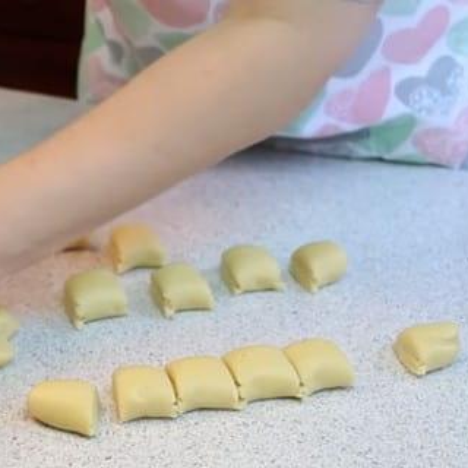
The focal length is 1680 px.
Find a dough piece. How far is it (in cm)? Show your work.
Location: (262, 373)
Edges: (225, 359), (300, 386)
Apparent size = sqrt((300 - 225)**2 + (386 - 359)**2) = 80 px
True size ~ 4.3 cm
Distance from the camera = focal length * true size / apparent size = 1680 * 4.3 / 80 = 90.3 cm
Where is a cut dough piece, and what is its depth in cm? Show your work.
Location: (204, 383)
Edges: (167, 369), (242, 404)
Apparent size = sqrt((242 - 167)**2 + (404 - 369)**2) = 83 px
True size ~ 4.5 cm
Distance from the camera = focal length * true size / apparent size = 1680 * 4.5 / 83 = 91.1 cm
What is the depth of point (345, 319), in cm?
99.7
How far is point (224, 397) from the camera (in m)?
0.908
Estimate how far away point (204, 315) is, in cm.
100.5
